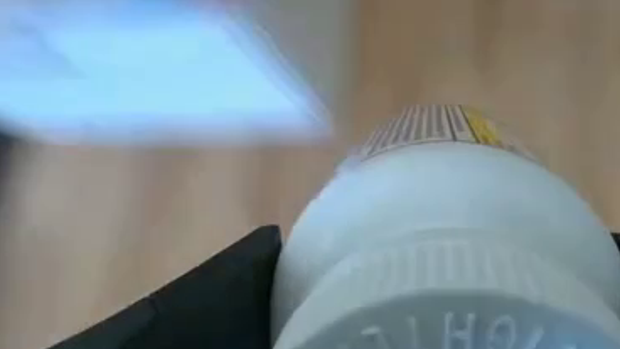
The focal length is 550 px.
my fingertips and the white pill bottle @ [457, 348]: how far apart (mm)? Approx. 49 millimeters
